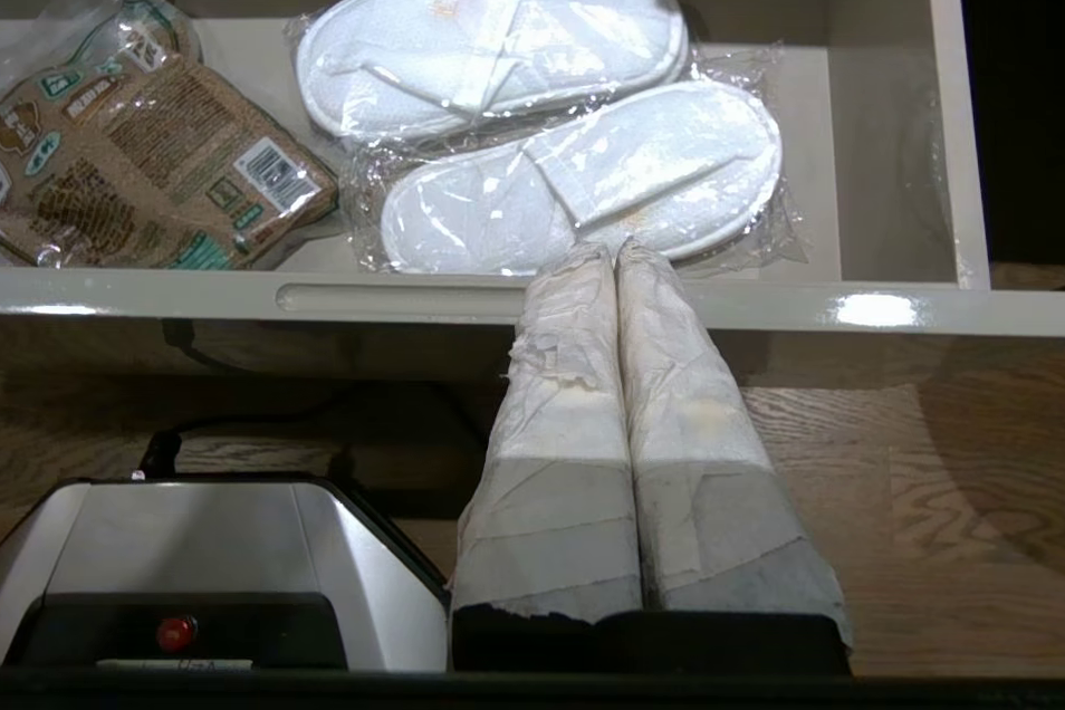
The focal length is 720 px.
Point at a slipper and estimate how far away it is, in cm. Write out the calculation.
Pixel: (449, 49)
Edges: (299, 81), (678, 6)
Size in pixels = sqrt((678 - 299)^2 + (81 - 6)^2) = 386 px
Physical size ≈ 26.5 cm
Distance from the camera = focal length * physical size / size in pixels = 720 * 26.5 / 386 = 49.4 cm
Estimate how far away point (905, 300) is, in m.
0.263
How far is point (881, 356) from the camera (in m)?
0.301
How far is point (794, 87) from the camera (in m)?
0.501
